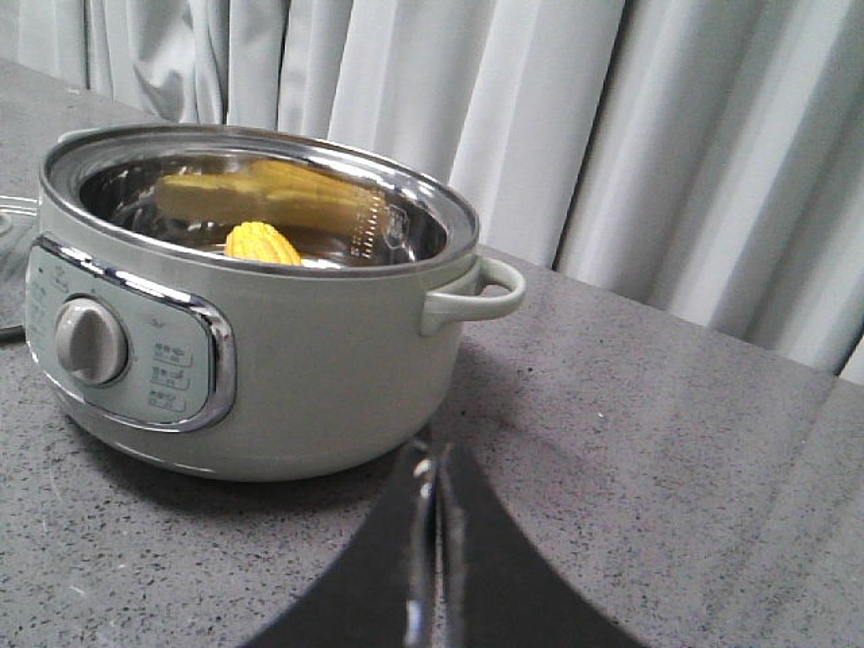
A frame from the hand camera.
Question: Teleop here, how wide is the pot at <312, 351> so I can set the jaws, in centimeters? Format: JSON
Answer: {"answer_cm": 22}

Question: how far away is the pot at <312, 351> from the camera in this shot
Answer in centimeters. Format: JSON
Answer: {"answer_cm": 30}

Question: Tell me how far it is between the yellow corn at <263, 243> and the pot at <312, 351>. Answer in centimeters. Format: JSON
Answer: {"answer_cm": 13}

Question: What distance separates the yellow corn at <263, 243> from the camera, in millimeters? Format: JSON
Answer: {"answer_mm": 410}

